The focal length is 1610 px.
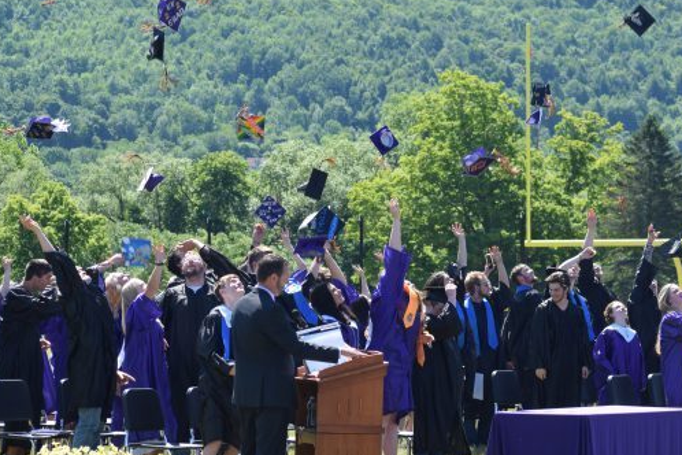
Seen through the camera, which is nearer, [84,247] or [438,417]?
[438,417]

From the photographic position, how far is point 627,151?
77471 millimetres

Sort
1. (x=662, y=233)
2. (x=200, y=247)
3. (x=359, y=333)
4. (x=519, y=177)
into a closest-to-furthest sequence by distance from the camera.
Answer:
(x=200, y=247), (x=359, y=333), (x=519, y=177), (x=662, y=233)

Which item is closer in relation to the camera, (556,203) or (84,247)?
(556,203)

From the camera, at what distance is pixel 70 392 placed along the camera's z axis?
12898 millimetres

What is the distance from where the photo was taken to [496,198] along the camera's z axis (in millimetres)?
54483

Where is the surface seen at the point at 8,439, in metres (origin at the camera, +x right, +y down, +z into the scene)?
(-2.80, 1.78, 13.70)

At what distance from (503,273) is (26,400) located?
6.05 metres

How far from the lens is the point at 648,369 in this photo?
17.9 meters

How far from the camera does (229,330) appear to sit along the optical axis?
11.8m

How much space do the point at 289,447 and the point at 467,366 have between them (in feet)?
6.89

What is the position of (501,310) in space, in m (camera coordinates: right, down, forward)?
(1.81, 0.93, 18.10)

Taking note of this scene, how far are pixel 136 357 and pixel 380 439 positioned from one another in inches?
138

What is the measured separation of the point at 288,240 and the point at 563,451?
3.20 metres

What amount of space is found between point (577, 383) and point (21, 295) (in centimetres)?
556

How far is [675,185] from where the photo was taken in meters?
75.6

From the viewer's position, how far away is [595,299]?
17610 millimetres

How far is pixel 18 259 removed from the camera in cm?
7047

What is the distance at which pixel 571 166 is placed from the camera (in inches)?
2449

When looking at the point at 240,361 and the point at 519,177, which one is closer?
the point at 240,361

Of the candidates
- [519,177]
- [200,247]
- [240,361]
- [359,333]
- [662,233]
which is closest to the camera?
[240,361]

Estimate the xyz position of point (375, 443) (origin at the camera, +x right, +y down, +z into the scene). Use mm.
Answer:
(234, 1441, 10780)

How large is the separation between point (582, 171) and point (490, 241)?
971 centimetres
